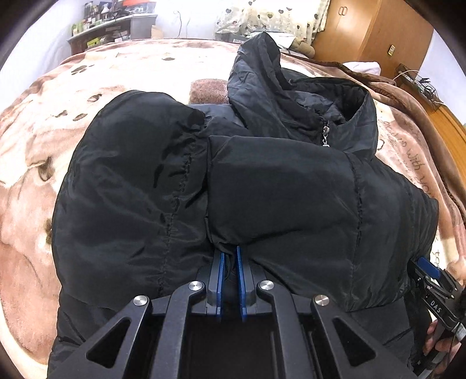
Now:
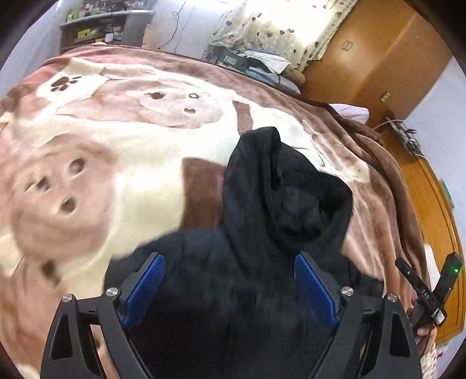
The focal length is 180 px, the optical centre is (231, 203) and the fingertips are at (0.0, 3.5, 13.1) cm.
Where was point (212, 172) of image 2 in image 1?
[219, 83]
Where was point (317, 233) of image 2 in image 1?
[341, 123]
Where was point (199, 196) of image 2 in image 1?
[206, 93]
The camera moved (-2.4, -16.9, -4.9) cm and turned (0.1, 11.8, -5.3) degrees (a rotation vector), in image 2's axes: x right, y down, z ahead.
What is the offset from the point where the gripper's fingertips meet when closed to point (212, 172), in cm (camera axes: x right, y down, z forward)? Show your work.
In image 1: (219, 83)
Lens distortion: too large to triangulate
Estimated depth ≈ 32.2 cm
Right of the camera ≈ -3.4 cm
Down from the camera ≈ -5.7 cm
Offset = (right, down, depth) - fingertips = (-3.4, -5.7, 32.2) - (0.0, 3.5, 13.1) = (-3.4, -9.2, 19.1) cm
Between the fingers? no
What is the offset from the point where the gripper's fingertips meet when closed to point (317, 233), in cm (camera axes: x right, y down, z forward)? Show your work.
In image 1: (341, 123)
Lens distortion: too large to triangulate
Estimated depth ≈ 30.5 cm
Right of the camera ≈ 16.1 cm
Down from the camera ≈ 5.5 cm
Offset = (right, down, depth) - fingertips = (16.1, 5.5, 30.5) - (0.0, 3.5, 13.1) = (16.1, 2.0, 17.4) cm
Between the fingers? no
